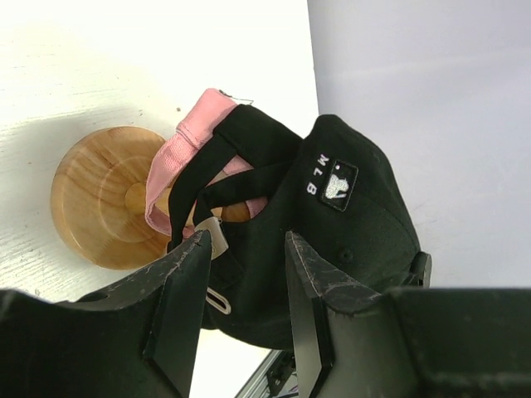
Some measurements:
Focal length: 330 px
Prompt: After a 2.6 centimeters push forward along its pointing axis, is the end effector still shy of the black cap at (327, 182)?
Response: Yes.

Prompt: Is the black cap at (327, 182) rightward of where the gripper currently is?
Response: Yes.

